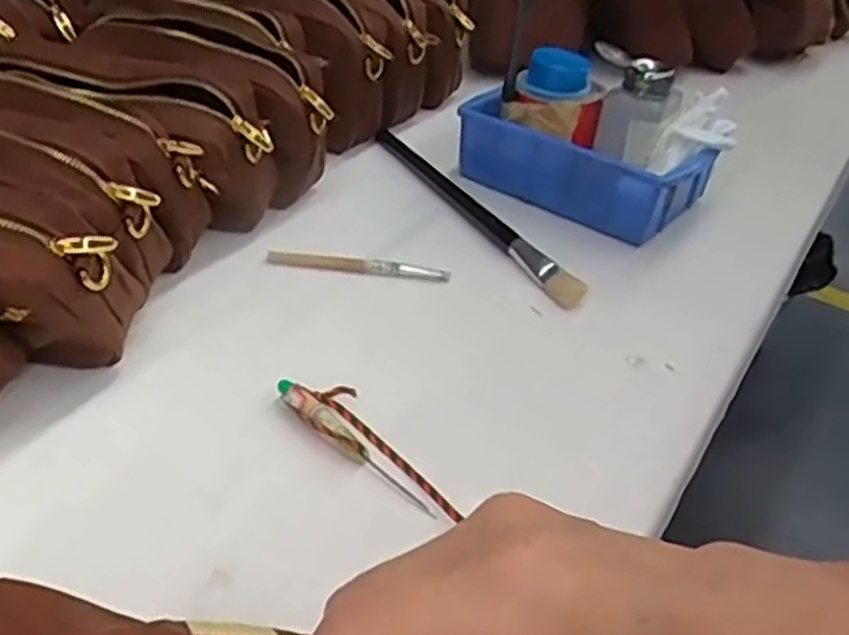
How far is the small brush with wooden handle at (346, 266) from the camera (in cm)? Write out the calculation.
Edge pixels: (266, 256), (450, 274)
Actual size: about 13.4 cm
Size in pixels = sqrt((450 - 266)^2 + (274 - 256)^2) = 185 px
Focal length: about 790 px
Depth = focal length * actual size / size in pixels = 790 * 13.4 / 185 = 57.2 cm
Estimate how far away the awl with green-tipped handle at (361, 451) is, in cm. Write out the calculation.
Edge pixels: (278, 383), (436, 514)
Actual size: about 10.9 cm
Size in pixels = sqrt((436 - 278)^2 + (514 - 383)^2) = 205 px
Depth = focal length * actual size / size in pixels = 790 * 10.9 / 205 = 42.0 cm
